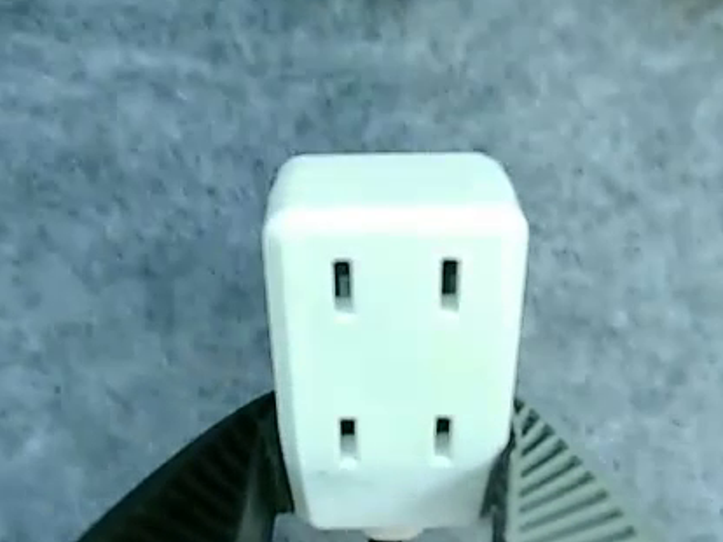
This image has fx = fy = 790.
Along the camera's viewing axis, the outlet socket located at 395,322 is 96 mm out.
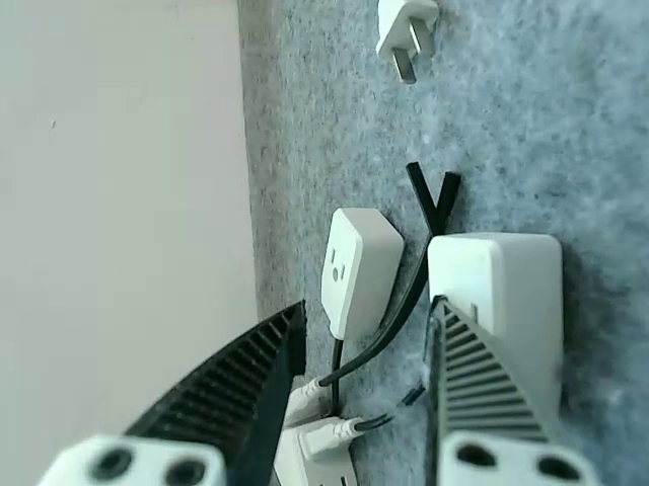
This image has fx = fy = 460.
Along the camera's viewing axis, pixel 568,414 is 107 mm out.
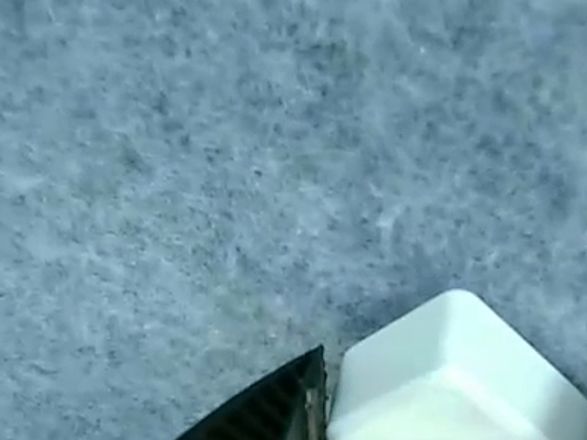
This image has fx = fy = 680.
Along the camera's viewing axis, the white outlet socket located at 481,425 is 98 mm out.
